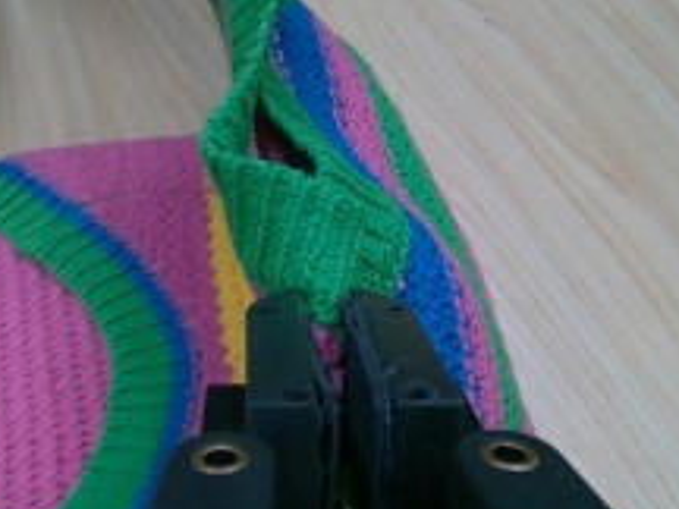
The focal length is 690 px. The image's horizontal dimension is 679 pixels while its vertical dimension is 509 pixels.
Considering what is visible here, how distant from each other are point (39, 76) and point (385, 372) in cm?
21.9

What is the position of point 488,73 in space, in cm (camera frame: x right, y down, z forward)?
(6.1, -7.5, 29.7)

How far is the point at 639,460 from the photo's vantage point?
20.0 centimetres

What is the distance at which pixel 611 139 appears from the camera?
0.286 metres

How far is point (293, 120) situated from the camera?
0.138 m

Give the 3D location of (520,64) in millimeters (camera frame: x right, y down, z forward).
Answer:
(76, -81, 306)

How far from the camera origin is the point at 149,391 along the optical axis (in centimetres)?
17.8

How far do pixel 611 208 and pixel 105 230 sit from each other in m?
0.180

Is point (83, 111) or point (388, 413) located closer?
point (388, 413)

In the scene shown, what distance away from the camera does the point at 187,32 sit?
0.906 ft

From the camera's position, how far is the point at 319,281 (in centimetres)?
10.8

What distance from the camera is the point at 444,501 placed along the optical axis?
0.075 m

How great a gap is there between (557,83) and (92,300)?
0.703 ft

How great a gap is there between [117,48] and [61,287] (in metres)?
0.114

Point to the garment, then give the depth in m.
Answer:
[29,347], 0.180 m

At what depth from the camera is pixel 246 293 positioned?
0.654 feet

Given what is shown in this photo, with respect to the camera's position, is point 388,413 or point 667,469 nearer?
point 388,413

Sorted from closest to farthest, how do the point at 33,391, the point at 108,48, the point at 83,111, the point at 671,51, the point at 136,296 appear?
the point at 33,391
the point at 136,296
the point at 83,111
the point at 108,48
the point at 671,51
